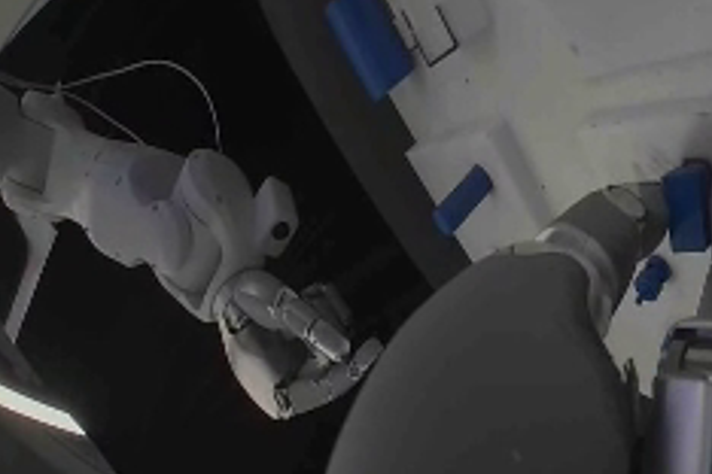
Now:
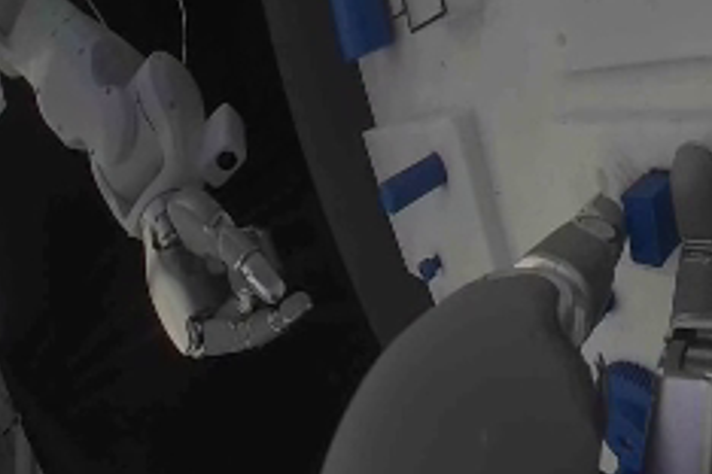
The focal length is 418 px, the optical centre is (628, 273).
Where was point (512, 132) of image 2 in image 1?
[547, 134]
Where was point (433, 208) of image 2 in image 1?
[487, 214]
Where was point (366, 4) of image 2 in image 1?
[380, 43]
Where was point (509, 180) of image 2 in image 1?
[553, 177]
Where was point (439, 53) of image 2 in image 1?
[461, 71]
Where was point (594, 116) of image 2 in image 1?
[622, 114]
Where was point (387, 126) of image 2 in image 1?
[428, 143]
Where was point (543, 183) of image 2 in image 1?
[585, 176]
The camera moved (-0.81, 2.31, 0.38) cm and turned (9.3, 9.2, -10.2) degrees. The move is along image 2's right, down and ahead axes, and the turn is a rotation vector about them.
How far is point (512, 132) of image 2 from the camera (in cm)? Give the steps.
Match in image 1: (547, 134)
Lens distortion: too large to triangulate
Depth by eye ≈ 19.5 cm
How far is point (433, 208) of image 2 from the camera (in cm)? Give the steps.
Match in image 1: (487, 214)
Lens distortion: too large to triangulate
Depth by eye ≈ 25.7 cm
